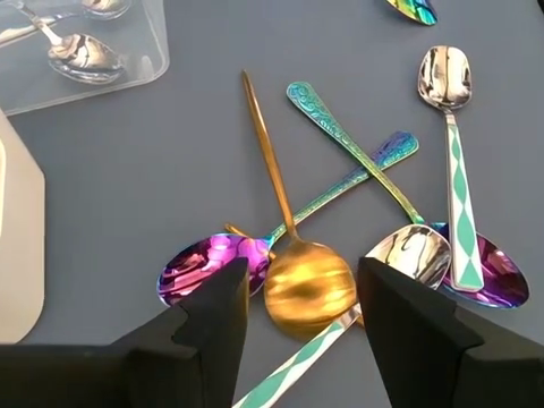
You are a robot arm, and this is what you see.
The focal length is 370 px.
<question>From where this photo was taken, how far away is the gold spoon @ (307, 288)? (in centimetres) Roughly is fine. Answer in JSON.</question>
<answer>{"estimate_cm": 20}</answer>
<question>From where this photo was taken, how far away is the spot at (511, 239)? (in centimetres) Roughly is fine. Answer in JSON.</question>
<answer>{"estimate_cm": 24}</answer>
<question>From where this photo was taken, how far away is the spot at (172, 382)? (in centimetres) Roughly is fine. Answer in JSON.</question>
<answer>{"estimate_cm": 5}</answer>
<question>From where this photo was taken, how far away is the spot at (280, 264)? (in centimetres) Roughly is fine. Answer in JSON.</question>
<answer>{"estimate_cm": 20}</answer>
